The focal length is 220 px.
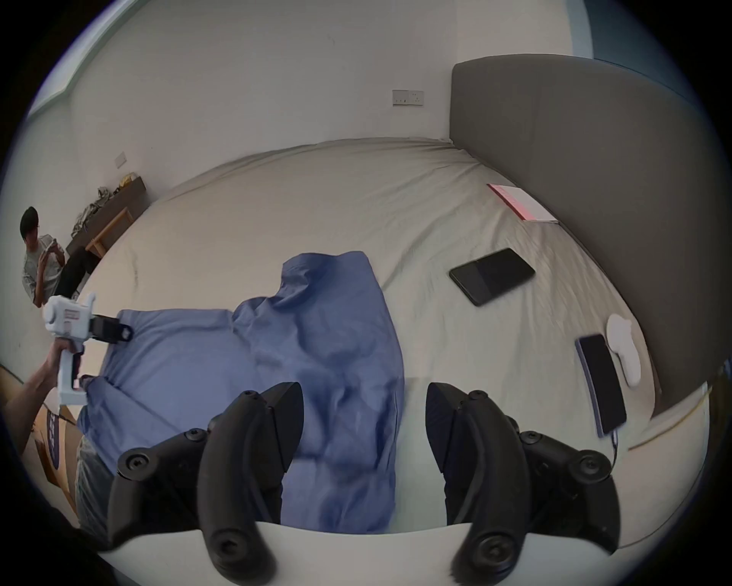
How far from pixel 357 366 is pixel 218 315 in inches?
9.27

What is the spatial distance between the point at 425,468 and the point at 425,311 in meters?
0.19

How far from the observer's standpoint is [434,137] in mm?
1029

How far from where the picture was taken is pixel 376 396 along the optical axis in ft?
0.69

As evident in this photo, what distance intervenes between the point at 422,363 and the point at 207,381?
0.895ft

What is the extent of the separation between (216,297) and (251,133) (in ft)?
3.96

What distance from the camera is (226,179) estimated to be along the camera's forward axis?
0.81 metres

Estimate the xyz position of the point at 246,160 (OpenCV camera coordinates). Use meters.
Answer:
(-0.684, -0.755, 0.959)

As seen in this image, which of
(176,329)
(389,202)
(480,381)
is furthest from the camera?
(389,202)

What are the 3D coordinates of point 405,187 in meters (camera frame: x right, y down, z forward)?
(0.106, -0.286, 0.535)

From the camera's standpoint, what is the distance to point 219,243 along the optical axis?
425 millimetres

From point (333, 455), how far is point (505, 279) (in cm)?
34.6

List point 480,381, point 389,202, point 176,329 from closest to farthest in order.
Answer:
point 480,381 < point 176,329 < point 389,202

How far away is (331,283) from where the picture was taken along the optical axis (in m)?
0.32

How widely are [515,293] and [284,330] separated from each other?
34.9cm

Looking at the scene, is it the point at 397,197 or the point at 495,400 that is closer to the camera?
the point at 495,400

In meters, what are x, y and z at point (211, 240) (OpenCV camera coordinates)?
(-0.385, -0.130, 0.438)

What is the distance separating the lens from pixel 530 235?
38.9 cm

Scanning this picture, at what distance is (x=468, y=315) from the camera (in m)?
0.28

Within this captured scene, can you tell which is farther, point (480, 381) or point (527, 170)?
point (527, 170)

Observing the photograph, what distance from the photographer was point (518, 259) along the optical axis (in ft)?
1.10

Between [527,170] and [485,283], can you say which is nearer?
[485,283]

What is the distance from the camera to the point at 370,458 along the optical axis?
17.0 centimetres
